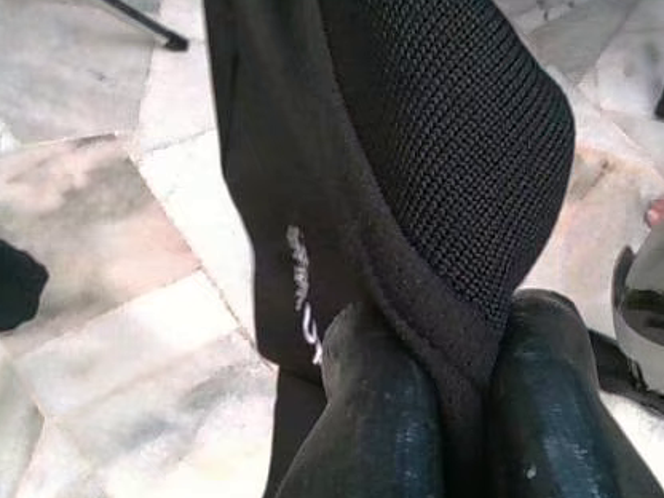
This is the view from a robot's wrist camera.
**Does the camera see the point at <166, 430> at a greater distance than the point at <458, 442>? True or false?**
true

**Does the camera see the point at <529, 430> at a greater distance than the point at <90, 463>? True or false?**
false

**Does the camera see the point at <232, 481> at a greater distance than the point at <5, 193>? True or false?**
false

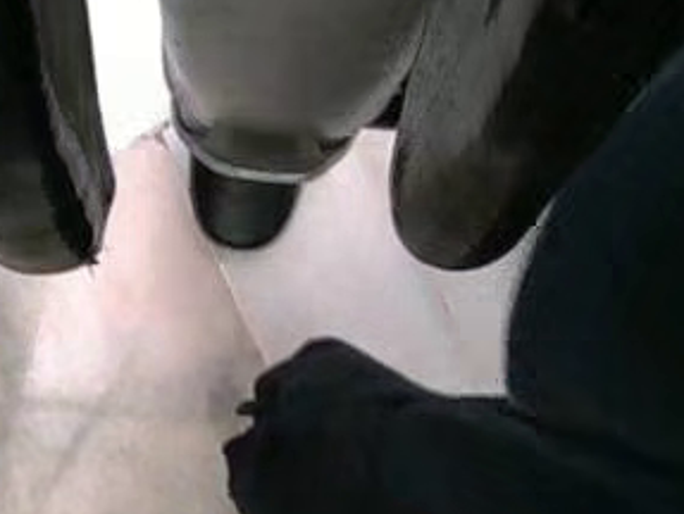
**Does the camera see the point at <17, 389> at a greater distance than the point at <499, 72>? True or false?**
true

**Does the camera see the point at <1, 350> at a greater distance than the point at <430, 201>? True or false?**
true

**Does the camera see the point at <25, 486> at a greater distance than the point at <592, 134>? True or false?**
true

